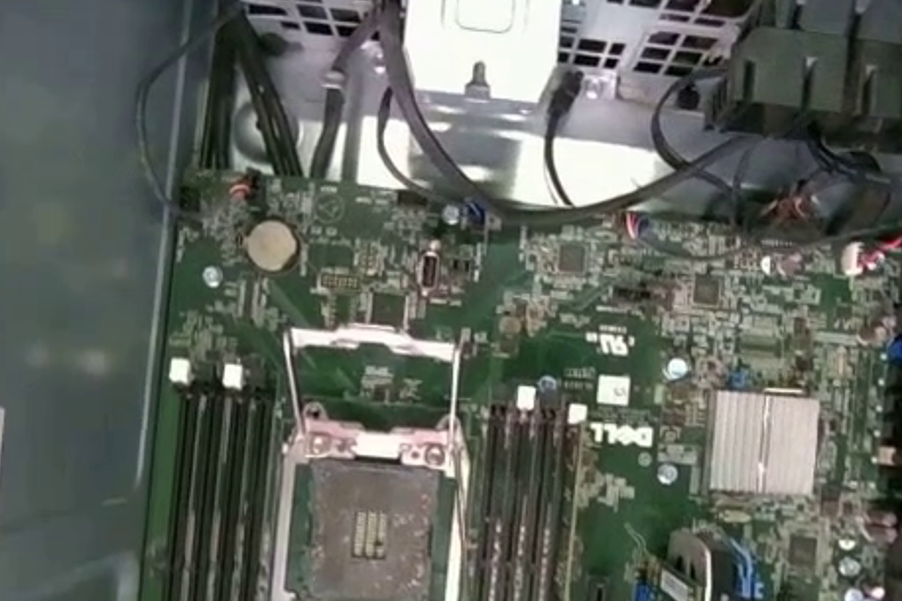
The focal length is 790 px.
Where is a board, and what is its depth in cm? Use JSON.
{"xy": [617, 359], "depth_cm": 32.7}
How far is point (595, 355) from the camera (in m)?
0.327
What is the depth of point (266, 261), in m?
0.313
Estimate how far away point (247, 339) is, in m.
0.319
